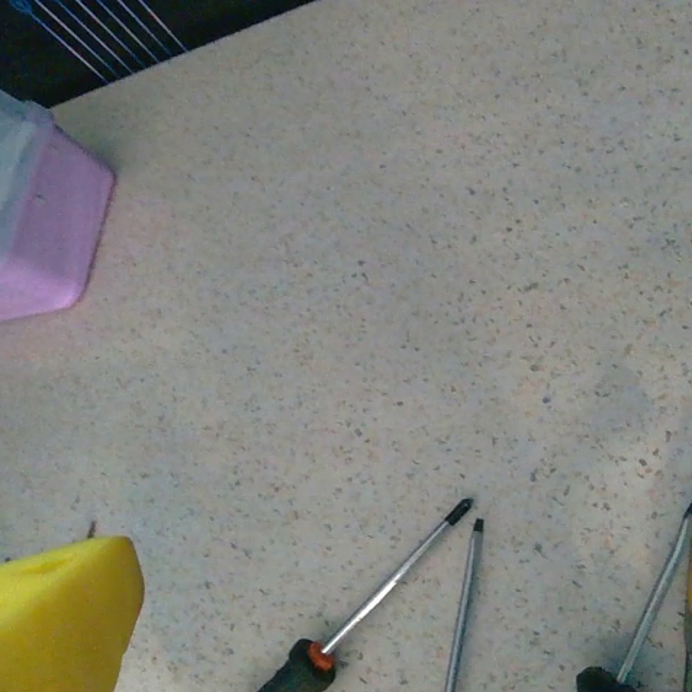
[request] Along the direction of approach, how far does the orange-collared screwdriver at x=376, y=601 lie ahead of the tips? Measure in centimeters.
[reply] 12.1
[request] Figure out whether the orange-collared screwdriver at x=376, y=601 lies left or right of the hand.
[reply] left
